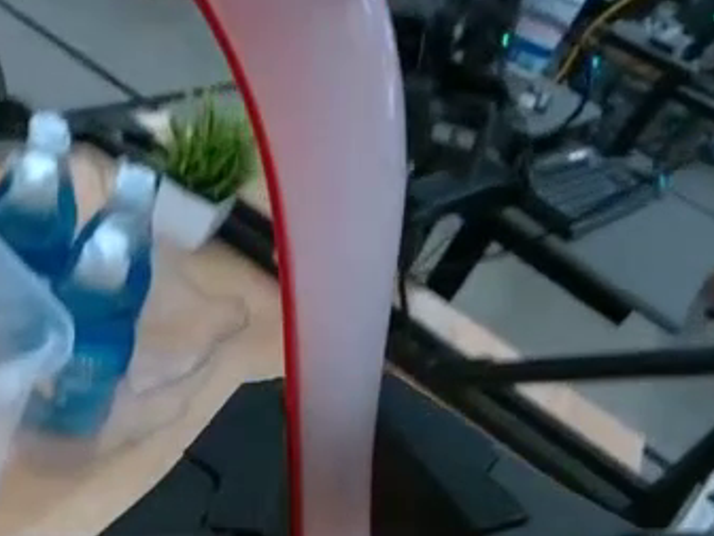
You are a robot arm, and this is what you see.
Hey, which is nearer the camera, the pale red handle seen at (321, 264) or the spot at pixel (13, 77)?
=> pale red handle seen at (321, 264)
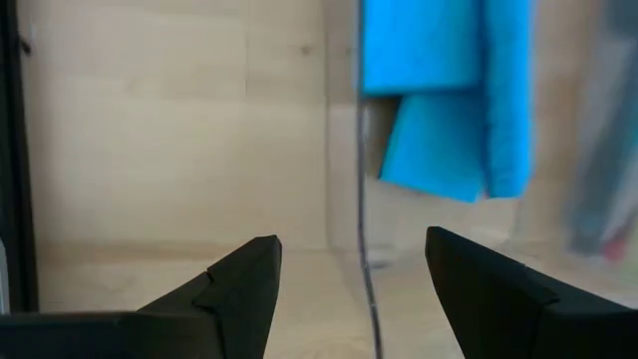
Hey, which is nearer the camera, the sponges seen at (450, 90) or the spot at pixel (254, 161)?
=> sponges seen at (450, 90)
